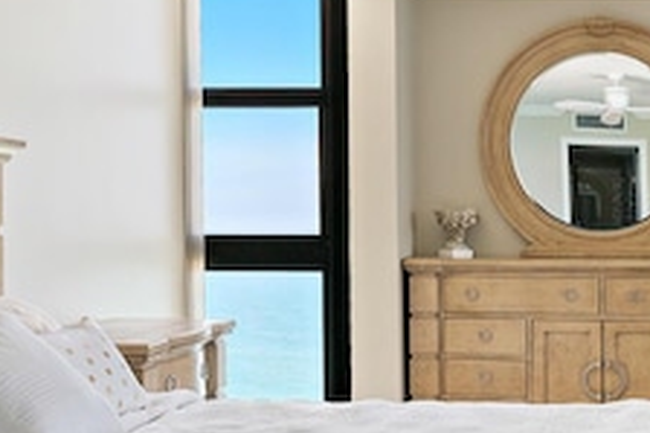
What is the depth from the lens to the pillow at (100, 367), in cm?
278.1
